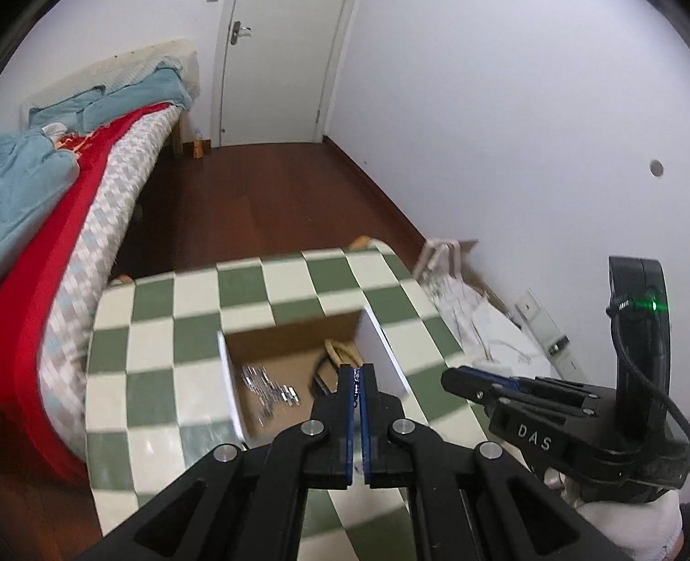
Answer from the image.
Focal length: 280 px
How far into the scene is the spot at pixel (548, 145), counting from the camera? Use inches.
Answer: 24.9 in
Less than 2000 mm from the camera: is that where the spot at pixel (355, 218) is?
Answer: yes
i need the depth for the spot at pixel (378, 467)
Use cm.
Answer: 6.4 cm
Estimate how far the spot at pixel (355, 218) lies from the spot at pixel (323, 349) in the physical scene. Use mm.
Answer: 1185 mm
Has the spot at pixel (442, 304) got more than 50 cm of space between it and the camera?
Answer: yes
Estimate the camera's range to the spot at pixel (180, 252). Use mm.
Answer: 1050 mm
